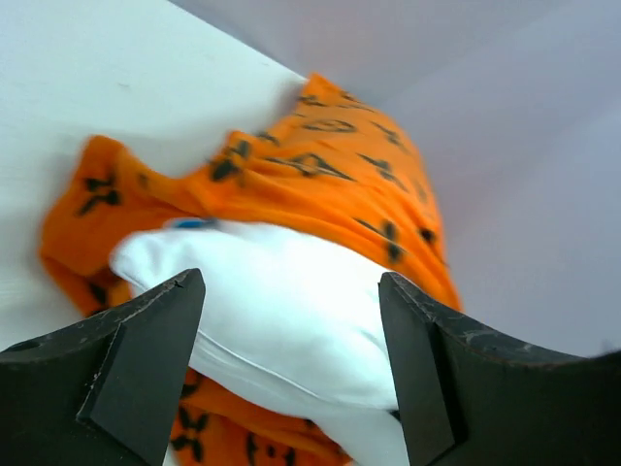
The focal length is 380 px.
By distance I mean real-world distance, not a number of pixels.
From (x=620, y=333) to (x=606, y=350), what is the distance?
0.039 m

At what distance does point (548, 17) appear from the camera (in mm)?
732

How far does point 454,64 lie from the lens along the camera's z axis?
82.3 cm

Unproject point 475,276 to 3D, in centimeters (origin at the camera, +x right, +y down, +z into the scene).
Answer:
(36.9, 8.4, 81.0)

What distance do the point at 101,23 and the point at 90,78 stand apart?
7.7cm

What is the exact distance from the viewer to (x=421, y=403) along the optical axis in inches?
3.75

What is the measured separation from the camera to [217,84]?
0.546m

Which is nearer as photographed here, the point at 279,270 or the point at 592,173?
the point at 279,270

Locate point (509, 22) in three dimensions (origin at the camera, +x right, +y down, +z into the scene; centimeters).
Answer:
(39.2, -40.5, 71.3)

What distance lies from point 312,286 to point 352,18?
0.565 m

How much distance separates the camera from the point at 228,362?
0.238 meters

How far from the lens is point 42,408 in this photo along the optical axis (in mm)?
61

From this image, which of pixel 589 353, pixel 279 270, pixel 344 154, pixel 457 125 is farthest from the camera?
pixel 457 125

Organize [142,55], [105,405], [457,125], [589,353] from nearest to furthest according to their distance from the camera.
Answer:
1. [105,405]
2. [142,55]
3. [589,353]
4. [457,125]

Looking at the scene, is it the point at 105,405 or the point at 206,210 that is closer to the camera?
the point at 105,405

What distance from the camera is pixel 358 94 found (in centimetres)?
88.2

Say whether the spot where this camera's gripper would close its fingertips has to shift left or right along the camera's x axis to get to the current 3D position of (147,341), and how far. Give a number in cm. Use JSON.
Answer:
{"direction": "left", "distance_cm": 3.6}

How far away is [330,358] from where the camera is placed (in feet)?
0.789

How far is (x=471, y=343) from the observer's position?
0.077 m

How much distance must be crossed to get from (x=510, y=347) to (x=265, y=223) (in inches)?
8.27

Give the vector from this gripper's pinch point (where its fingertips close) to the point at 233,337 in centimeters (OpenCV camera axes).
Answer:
(-3.7, 4.4, 8.2)

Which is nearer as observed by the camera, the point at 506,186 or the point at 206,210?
the point at 206,210

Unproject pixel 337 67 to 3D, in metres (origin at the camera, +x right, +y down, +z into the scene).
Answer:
(0.068, -0.340, 0.763)

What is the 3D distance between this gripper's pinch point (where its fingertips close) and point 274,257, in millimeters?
98

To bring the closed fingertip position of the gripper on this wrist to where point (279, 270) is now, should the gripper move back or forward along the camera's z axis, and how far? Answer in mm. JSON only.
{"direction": "forward", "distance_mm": 94}

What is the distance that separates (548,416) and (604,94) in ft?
2.797

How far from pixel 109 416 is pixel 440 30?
0.811 m
